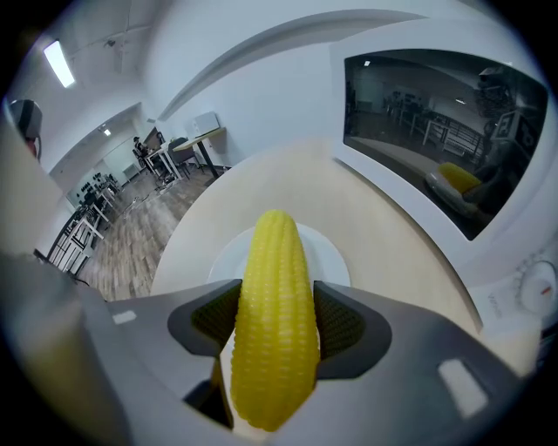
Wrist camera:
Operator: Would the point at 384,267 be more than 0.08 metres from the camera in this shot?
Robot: yep
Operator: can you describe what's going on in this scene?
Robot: a gripper is holding a yellow corn cob over a white plate on a light-colored table. a white microwave with a dark, reflective door sits on the right. behind it there's a big room with white walls, a wood-look floor, and some desks and chairs.
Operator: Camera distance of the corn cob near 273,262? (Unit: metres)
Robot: around 0.092 metres
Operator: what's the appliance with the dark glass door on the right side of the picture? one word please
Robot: microwave
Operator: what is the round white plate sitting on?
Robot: the plate is on the light-colored table.
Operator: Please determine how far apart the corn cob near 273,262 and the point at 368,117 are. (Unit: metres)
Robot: around 0.252 metres
